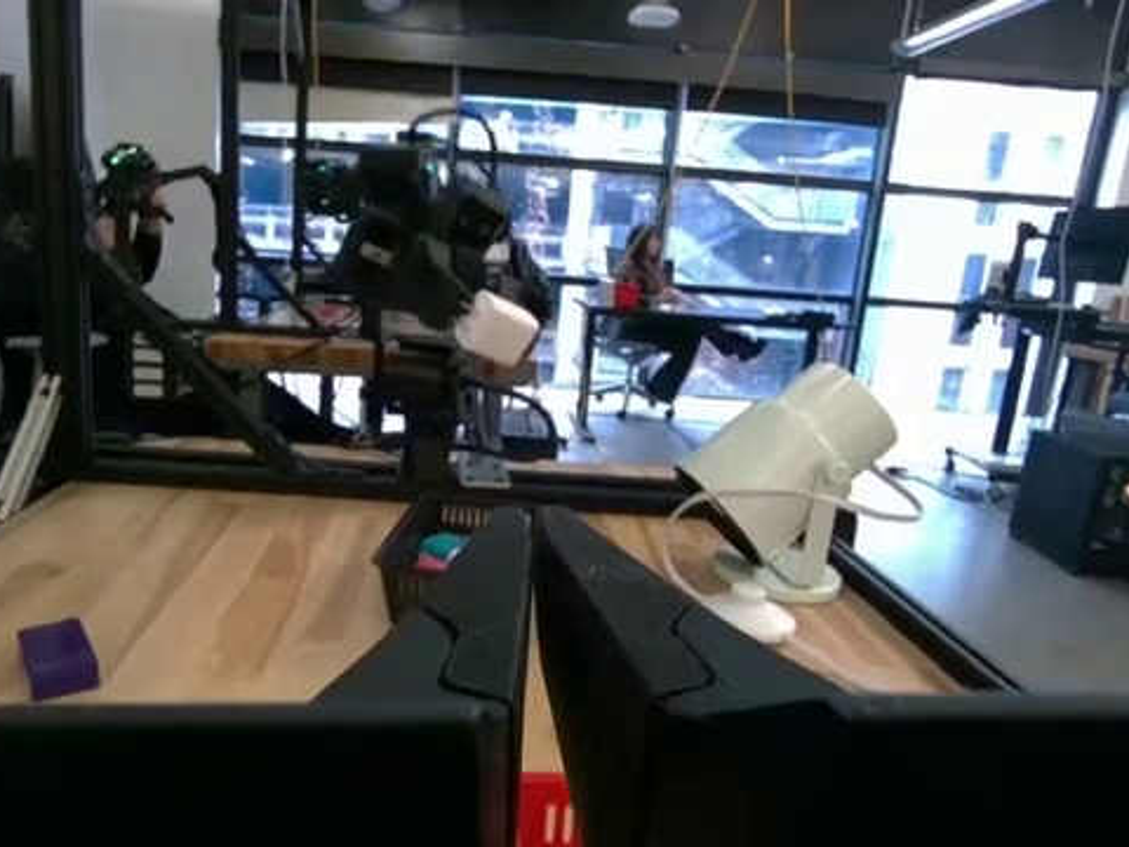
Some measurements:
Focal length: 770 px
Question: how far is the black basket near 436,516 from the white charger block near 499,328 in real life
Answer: I'd say 171 mm.

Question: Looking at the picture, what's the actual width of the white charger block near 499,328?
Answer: Looks like 54 mm.

